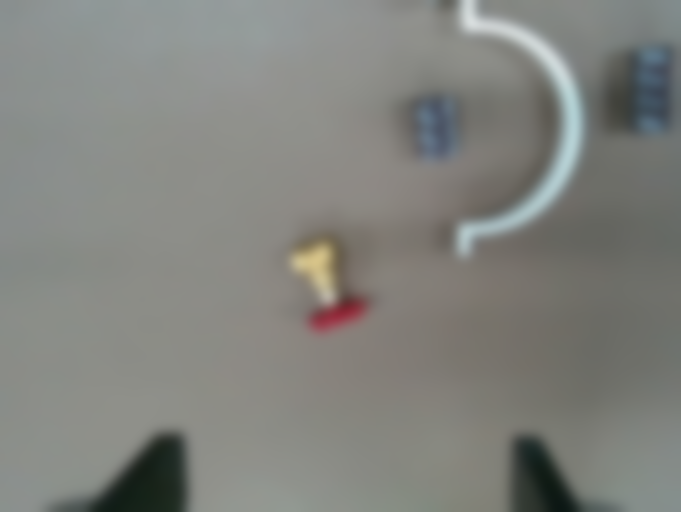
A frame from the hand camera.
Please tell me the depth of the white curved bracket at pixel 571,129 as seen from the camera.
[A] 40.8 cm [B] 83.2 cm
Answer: A
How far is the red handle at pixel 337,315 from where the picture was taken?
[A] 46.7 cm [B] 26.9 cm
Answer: A
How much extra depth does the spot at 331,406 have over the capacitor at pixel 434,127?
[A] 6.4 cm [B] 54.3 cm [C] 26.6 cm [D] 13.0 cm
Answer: D
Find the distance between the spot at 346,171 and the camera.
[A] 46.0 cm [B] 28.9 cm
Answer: A
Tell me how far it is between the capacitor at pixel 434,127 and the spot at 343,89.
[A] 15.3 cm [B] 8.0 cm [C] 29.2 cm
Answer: B
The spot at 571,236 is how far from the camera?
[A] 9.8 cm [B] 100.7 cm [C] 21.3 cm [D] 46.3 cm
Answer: D
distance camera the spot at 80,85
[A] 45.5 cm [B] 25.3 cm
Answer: A
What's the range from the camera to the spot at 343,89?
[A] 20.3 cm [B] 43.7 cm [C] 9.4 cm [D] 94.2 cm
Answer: B
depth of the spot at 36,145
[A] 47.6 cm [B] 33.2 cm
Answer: A
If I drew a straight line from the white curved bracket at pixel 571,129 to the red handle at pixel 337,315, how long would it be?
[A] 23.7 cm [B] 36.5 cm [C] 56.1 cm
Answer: A
